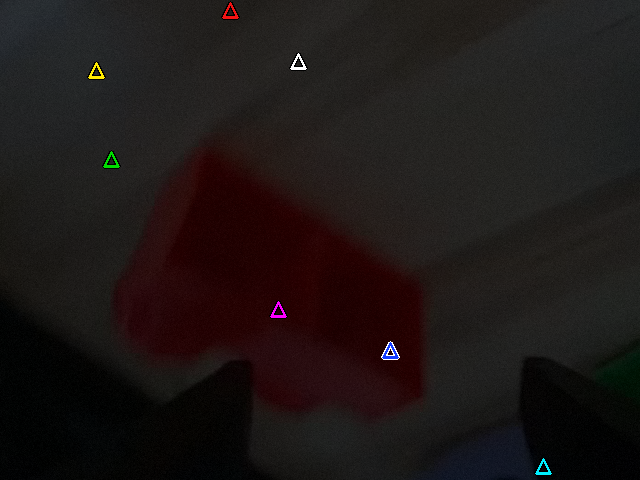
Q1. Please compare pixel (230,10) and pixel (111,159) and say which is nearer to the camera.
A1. Pixel (230,10)

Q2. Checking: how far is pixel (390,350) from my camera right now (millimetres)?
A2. 121 mm

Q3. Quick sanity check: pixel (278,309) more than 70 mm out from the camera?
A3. Yes

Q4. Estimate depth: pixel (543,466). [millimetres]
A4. 93 mm

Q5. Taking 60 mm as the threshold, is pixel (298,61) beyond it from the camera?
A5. Yes

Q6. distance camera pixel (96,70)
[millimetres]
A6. 112 mm

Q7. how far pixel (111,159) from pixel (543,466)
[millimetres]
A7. 100 mm

